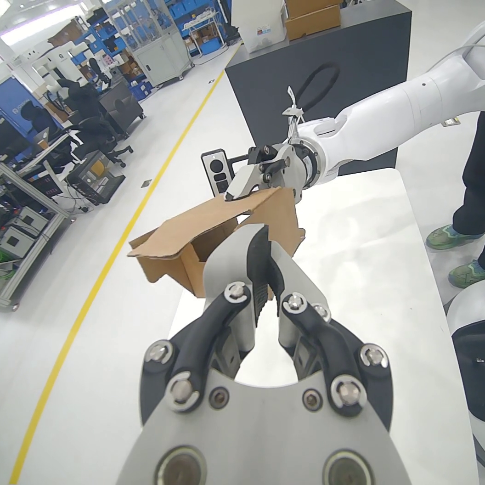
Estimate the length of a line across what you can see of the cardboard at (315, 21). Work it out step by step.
True span ≈ 20.8 cm
Opposite edges: (286, 30), (340, 14)
Span in pixels = √((340 - 286)² + (30 - 14)²) = 56 px
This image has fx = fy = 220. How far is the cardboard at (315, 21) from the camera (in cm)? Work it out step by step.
Depth = focal length × true span / span in pixels = 220 × 20.8 / 56 = 81.7 cm
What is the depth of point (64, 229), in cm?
253.8
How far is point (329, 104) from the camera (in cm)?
97.0
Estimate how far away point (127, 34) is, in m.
4.435
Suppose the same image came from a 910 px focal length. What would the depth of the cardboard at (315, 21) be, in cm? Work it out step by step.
Depth = focal length × true span / span in pixels = 910 × 20.8 / 56 = 338.0 cm
